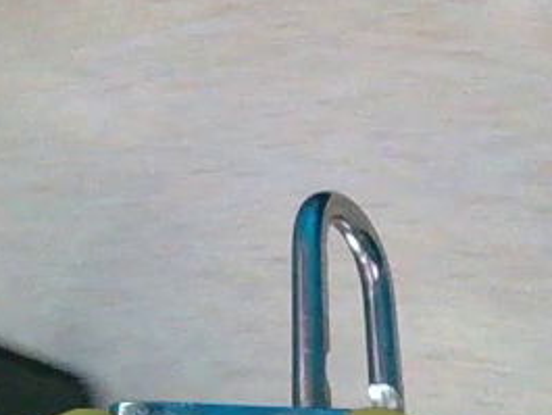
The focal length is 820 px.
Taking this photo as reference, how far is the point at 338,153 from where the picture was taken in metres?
0.385

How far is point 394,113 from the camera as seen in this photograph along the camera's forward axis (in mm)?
376

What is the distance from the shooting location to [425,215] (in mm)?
345

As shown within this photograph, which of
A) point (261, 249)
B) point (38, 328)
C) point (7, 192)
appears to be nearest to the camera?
point (261, 249)

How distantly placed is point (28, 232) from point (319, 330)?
1.376 ft

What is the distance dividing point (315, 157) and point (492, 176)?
0.090 m

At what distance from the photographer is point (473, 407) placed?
0.303m

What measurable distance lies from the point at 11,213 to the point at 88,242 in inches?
3.40

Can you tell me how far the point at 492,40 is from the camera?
36.2 centimetres

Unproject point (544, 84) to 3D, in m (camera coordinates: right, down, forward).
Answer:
(0.110, -0.051, 0.339)

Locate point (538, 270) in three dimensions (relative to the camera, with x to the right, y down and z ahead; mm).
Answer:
(96, 23, 310)

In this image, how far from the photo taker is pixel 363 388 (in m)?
0.329

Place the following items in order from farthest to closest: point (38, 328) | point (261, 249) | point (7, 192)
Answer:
point (7, 192) > point (38, 328) > point (261, 249)

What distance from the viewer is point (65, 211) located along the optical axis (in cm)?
48.6

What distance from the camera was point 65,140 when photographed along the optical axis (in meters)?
0.517

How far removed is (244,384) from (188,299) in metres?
0.059

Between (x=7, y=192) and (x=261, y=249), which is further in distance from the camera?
(x=7, y=192)

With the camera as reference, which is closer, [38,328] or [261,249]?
[261,249]

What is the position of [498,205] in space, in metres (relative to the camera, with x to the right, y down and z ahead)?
(0.088, -0.001, 0.329)

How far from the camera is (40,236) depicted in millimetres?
490

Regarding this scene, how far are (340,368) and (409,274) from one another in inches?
1.86

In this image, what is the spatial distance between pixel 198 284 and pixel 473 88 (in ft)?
0.521
